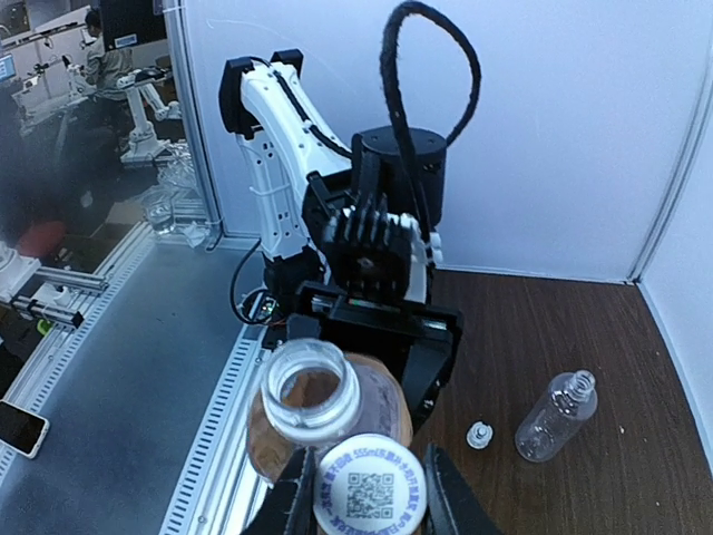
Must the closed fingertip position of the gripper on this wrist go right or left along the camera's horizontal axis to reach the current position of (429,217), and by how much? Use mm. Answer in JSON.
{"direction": "right", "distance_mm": 42}

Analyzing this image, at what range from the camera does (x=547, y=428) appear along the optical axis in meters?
0.401

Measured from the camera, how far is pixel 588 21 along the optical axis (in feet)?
1.511

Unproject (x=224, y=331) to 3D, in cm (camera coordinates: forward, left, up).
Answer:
(64.0, 24.6, -11.8)

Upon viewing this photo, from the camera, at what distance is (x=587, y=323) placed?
0.639 meters

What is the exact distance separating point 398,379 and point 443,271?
0.581 meters

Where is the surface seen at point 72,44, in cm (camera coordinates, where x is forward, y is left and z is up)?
(250.5, 285.0, 217.9)

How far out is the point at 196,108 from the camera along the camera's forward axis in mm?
660

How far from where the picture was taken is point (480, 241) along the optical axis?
76.9cm

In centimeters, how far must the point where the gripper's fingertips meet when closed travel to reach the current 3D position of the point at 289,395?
3.3

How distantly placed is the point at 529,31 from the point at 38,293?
1184 millimetres

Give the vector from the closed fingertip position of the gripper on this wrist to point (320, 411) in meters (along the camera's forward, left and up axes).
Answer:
(0.008, 0.013, 0.014)

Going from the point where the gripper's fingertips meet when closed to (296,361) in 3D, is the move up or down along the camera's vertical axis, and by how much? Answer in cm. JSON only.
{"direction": "up", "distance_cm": 2.6}

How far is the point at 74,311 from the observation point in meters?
0.631

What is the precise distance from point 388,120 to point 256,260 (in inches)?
15.68

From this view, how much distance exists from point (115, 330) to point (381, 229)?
712 mm

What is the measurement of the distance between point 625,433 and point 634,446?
2.8 centimetres

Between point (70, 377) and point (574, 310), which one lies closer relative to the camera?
point (70, 377)

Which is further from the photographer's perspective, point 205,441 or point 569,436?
point 205,441

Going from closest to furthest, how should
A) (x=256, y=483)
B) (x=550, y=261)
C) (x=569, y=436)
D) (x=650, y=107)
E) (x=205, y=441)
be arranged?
(x=569, y=436), (x=256, y=483), (x=205, y=441), (x=650, y=107), (x=550, y=261)

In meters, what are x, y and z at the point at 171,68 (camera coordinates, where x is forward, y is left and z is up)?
(0.679, 0.419, 0.431)

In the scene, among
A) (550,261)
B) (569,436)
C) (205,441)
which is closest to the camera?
(569,436)

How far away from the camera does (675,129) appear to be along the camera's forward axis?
0.538 metres

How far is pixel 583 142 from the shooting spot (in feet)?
1.969

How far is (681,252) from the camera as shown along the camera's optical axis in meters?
0.590

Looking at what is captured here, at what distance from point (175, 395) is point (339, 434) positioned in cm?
54.7
